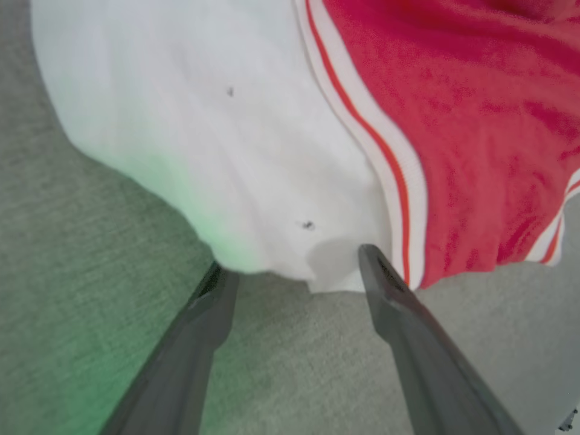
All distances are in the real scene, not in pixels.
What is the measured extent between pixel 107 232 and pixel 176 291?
0.099ft

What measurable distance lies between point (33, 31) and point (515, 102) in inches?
7.94

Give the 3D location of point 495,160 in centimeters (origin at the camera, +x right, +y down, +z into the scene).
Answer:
(10.1, -2.8, 14.0)

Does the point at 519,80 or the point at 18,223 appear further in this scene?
the point at 519,80

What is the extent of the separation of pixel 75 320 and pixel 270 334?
66mm

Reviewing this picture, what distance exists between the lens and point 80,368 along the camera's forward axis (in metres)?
0.10

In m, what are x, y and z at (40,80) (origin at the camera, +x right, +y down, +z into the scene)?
(-0.082, -0.045, 0.097)

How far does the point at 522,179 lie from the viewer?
0.477 feet

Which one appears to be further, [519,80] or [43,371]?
[519,80]

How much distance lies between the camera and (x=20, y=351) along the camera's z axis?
96 millimetres

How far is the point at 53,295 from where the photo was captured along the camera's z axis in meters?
0.10

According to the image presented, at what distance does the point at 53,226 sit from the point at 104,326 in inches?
1.44

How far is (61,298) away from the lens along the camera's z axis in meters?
0.10

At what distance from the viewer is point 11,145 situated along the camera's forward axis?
0.313 ft

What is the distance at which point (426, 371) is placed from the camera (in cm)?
6.4

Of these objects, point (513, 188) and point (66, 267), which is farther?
point (513, 188)

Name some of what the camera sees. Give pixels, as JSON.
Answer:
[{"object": "sleeve hem", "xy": [334, 274]}]

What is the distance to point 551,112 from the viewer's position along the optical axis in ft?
0.48
